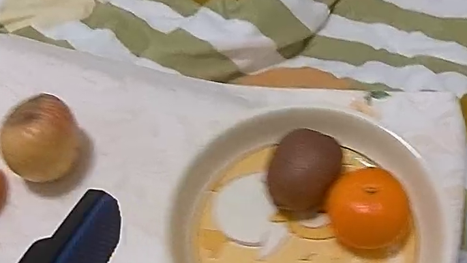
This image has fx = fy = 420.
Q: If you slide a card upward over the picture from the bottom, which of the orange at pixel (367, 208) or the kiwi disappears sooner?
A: The orange
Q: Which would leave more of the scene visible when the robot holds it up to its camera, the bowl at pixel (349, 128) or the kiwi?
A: The kiwi
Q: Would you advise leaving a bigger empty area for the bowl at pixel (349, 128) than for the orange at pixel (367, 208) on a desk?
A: Yes
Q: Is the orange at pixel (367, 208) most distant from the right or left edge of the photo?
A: Left
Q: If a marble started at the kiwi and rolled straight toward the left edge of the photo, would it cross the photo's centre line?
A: Yes
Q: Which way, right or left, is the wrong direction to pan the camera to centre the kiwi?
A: Left
